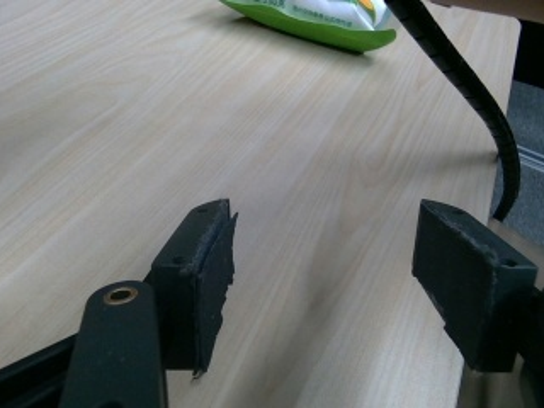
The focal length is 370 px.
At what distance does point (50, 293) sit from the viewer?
15.9cm

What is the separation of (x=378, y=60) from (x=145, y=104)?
0.594ft

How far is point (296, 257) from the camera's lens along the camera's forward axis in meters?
0.177

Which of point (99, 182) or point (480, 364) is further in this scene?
point (99, 182)

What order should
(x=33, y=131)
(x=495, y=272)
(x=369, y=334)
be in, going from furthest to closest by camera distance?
(x=33, y=131) > (x=369, y=334) > (x=495, y=272)

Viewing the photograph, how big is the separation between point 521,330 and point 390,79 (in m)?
0.242

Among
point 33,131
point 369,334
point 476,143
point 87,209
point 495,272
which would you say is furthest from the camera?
point 476,143

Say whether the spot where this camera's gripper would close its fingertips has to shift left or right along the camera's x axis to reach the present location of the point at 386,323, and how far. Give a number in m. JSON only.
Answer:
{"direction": "right", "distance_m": 0.035}

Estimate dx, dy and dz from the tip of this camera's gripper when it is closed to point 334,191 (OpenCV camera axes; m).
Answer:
(0.019, -0.015, 0.092)

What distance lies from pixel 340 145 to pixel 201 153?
8.4 cm

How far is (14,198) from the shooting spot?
18.6 cm

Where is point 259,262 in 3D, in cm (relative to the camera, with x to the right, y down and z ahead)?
(-0.6, 2.8, 17.5)

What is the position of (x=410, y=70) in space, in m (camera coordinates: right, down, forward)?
(0.110, -0.106, 0.286)

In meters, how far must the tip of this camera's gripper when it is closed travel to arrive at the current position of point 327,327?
0.064

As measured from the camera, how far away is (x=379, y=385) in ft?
0.475

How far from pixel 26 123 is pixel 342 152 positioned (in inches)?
7.24

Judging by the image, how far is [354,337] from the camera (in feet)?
0.511

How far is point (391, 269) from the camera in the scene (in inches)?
6.97

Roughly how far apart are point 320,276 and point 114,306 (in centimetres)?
11.9

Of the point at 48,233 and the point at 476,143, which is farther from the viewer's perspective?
the point at 476,143

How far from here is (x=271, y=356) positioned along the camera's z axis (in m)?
0.149

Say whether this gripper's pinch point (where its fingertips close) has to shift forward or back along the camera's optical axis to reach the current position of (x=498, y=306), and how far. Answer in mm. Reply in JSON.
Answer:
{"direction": "back", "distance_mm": 43}

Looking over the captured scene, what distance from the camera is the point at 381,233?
19.0 centimetres

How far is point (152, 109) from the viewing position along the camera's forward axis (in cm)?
23.3

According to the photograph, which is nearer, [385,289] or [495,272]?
[495,272]

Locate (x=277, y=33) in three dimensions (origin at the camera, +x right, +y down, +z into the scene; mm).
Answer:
(5, -140, 301)
